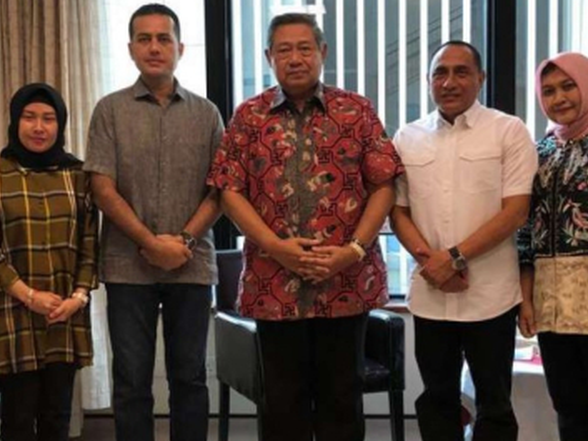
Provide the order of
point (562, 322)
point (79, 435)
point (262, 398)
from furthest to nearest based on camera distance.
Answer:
point (79, 435) → point (262, 398) → point (562, 322)

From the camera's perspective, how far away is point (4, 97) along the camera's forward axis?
10.9 ft

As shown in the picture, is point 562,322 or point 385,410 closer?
point 562,322

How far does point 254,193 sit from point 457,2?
1.74 meters

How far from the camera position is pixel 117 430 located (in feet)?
8.09

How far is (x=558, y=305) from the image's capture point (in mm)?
2195

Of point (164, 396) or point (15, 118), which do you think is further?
point (164, 396)

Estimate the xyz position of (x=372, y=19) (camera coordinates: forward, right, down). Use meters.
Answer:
(3.65, 0.34, -0.88)

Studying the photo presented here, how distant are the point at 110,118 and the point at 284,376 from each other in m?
0.91

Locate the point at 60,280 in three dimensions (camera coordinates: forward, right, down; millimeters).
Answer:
(2347, -663, 171)

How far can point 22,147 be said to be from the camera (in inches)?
92.2

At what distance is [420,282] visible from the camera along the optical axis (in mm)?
2334

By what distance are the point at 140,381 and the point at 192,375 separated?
0.16 m

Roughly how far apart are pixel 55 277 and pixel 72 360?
25 centimetres

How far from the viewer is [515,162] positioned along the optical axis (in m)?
2.25

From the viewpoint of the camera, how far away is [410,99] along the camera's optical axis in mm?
3676

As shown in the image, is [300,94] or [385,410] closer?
[300,94]

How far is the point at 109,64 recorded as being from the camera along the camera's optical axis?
3.40 m

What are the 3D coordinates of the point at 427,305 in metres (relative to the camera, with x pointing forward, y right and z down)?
(2.31, 0.38, 0.24)

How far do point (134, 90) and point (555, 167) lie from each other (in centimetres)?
122

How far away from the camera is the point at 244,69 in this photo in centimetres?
372

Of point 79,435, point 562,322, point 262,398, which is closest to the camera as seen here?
point 562,322

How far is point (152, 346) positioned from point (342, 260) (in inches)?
25.6
